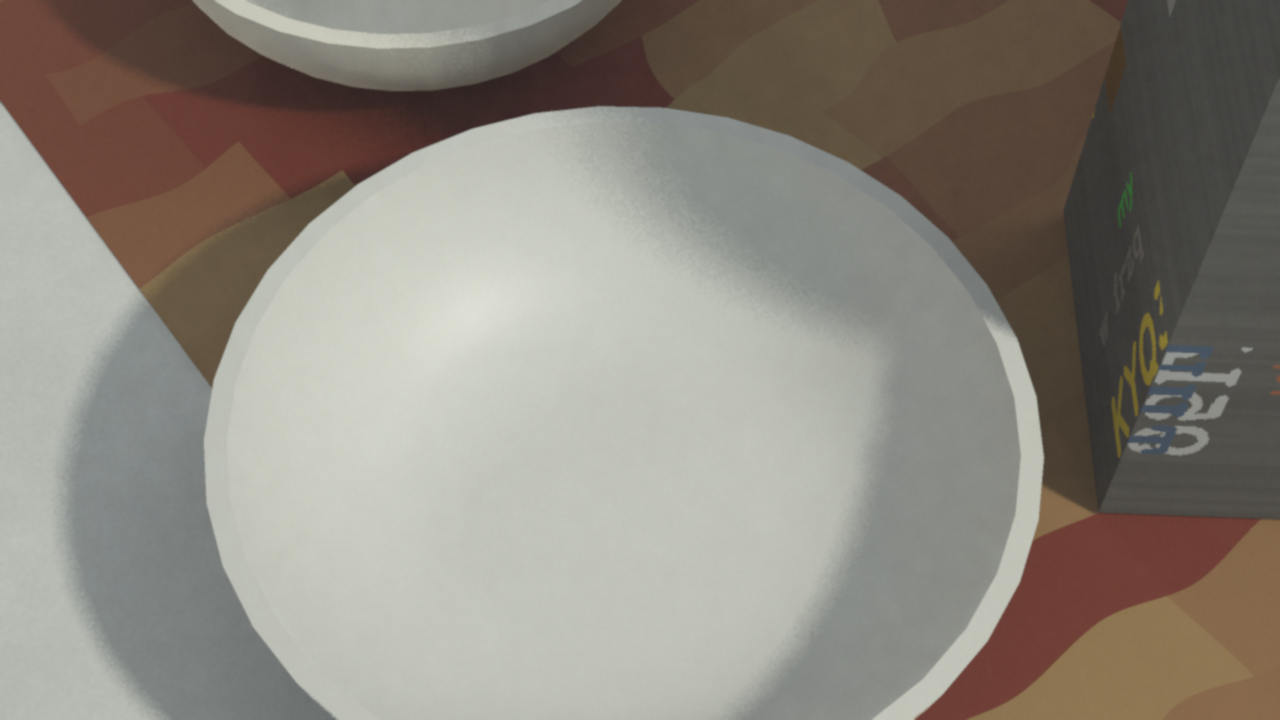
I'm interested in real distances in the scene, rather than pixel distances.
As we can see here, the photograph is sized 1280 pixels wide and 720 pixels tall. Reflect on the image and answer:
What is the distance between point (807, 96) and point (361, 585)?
0.395 ft

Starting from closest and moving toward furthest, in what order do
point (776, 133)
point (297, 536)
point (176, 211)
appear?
point (297, 536), point (776, 133), point (176, 211)

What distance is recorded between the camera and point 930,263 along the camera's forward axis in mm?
280

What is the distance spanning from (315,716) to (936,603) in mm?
86

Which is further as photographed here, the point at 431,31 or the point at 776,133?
the point at 431,31

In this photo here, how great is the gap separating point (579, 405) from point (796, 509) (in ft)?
0.12

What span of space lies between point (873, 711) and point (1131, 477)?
0.191ft

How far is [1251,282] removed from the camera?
0.24 metres

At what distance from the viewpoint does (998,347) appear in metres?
0.27

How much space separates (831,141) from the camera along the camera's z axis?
1.081 ft

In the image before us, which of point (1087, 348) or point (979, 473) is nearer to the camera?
point (979, 473)

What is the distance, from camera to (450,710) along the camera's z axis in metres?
0.26

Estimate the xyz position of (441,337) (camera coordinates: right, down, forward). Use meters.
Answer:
(-0.030, -0.003, 0.294)

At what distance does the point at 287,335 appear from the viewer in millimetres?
276

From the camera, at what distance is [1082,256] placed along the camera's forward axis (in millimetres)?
305

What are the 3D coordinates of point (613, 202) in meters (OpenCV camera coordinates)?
(-0.004, -0.024, 0.299)

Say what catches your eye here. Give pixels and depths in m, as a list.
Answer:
- bowl (623,435): 0.291 m

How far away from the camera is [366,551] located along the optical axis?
27.5 cm
